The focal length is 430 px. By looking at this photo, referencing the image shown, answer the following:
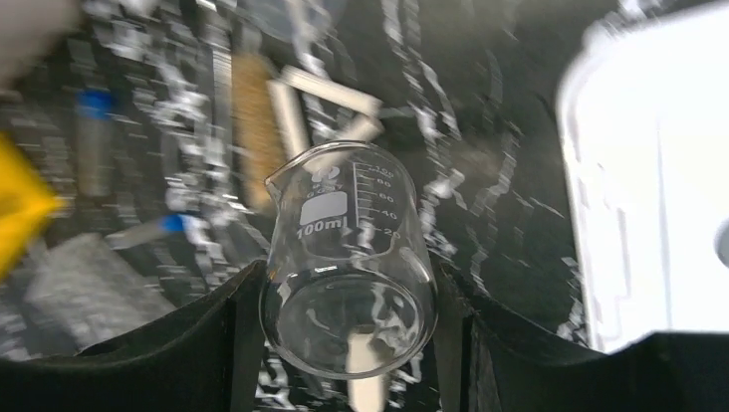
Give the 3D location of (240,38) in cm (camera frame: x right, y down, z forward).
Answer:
(-7.5, -10.1, 26.4)

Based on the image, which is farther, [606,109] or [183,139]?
[183,139]

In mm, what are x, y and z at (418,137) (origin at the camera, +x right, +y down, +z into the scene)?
(32, -39, 252)

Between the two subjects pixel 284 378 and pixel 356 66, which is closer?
pixel 356 66

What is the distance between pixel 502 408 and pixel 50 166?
0.415 metres

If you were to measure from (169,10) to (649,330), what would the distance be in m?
0.343

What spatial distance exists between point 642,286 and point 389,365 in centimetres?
18.0

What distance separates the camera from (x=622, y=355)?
0.129 ft

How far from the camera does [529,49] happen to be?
21.6 cm

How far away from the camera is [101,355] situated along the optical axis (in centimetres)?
6.8

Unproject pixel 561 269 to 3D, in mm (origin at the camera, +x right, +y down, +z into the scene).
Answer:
(118, 38, 253)

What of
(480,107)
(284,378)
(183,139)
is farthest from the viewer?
(284,378)

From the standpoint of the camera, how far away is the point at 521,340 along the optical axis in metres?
0.076

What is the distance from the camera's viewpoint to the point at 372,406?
0.952 ft

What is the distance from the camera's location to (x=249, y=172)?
0.916ft

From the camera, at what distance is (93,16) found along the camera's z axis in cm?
29.2

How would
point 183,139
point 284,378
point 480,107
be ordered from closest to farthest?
1. point 480,107
2. point 183,139
3. point 284,378

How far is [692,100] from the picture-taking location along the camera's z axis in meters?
0.192

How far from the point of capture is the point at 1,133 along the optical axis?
14.39 inches

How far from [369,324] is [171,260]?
0.291 m

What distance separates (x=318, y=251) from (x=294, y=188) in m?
0.044

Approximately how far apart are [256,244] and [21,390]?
0.283 meters

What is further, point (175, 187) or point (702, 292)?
point (175, 187)
